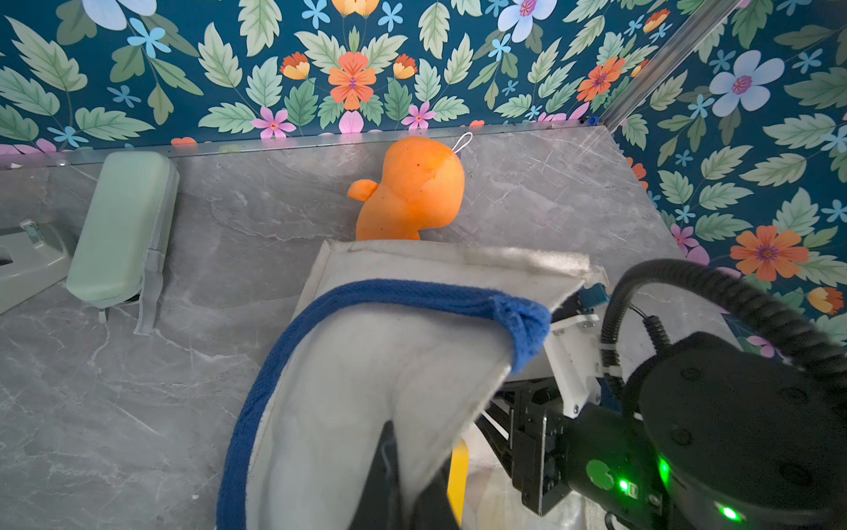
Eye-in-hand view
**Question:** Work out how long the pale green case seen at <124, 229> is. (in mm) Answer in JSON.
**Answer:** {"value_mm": 189}

